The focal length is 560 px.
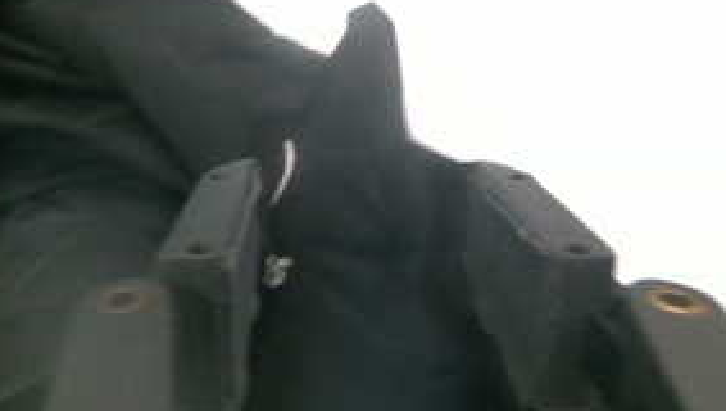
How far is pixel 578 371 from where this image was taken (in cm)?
7.6

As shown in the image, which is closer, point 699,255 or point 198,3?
point 699,255

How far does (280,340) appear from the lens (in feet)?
0.505

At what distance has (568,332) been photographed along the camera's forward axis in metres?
0.075

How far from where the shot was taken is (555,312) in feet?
0.243

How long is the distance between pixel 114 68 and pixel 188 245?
154 mm

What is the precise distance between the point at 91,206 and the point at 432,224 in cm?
11.4

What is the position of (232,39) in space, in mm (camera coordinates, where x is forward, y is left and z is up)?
(214, 52, 66)

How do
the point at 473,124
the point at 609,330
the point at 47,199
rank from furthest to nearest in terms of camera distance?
the point at 473,124, the point at 47,199, the point at 609,330

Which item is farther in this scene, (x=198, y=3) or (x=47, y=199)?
(x=198, y=3)

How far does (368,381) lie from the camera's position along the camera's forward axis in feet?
0.452

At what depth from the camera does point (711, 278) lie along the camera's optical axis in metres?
0.179

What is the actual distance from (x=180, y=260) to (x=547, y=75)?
0.658 feet

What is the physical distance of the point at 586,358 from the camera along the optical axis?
76mm

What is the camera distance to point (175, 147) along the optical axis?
189 millimetres

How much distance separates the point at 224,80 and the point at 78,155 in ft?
0.194

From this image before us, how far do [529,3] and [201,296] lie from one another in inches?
9.55

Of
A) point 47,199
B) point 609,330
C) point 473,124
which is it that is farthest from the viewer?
point 473,124

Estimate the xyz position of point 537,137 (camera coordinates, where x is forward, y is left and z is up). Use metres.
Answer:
(0.214, -0.065, 0.026)

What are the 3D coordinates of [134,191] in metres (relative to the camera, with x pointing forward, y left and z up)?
(0.187, 0.080, 0.005)

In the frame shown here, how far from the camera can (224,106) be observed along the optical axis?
0.636 ft

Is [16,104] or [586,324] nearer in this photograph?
[586,324]

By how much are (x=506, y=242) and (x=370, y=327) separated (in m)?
0.074
